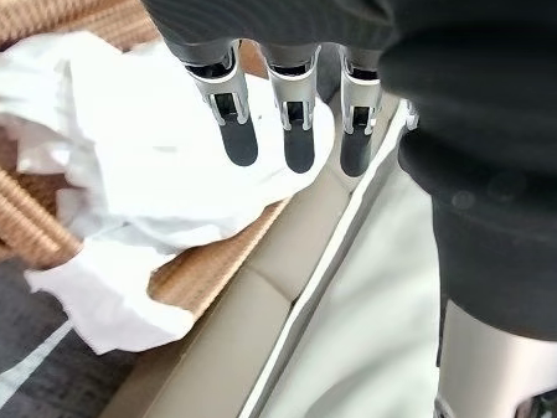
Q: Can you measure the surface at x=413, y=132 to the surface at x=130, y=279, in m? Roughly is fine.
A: 0.41 m
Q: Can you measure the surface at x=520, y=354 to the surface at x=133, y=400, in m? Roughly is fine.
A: 0.39 m
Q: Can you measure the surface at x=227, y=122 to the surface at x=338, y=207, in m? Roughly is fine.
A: 0.42 m
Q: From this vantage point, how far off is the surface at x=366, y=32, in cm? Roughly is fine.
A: 7 cm
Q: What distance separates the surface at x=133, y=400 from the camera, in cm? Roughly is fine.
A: 37 cm
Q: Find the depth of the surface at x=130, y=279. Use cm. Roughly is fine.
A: 42 cm
